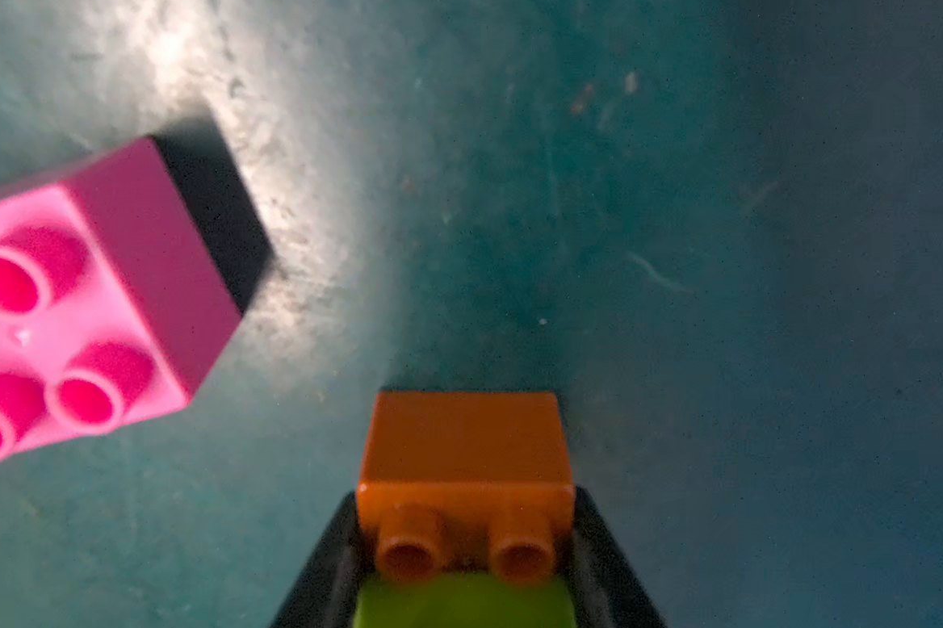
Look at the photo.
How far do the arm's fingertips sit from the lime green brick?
Around 2.2 centimetres, I'd say.
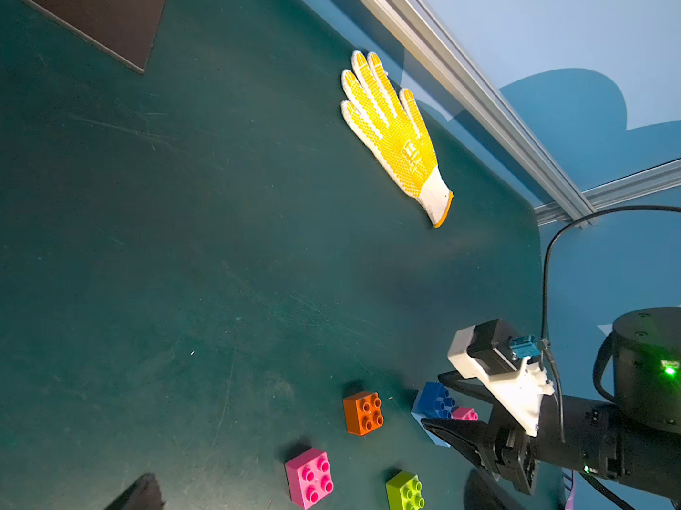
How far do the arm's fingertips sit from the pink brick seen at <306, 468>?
Around 18.1 centimetres, I'd say.
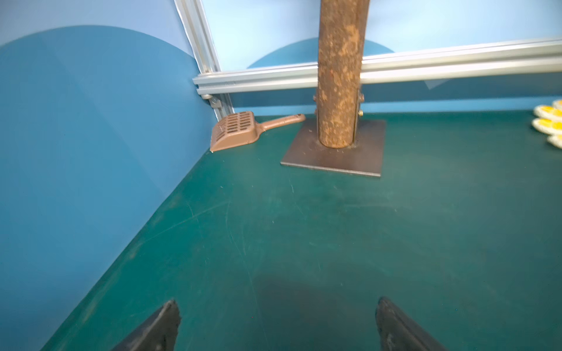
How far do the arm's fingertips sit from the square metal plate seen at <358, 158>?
Around 23.3 centimetres, I'd say.
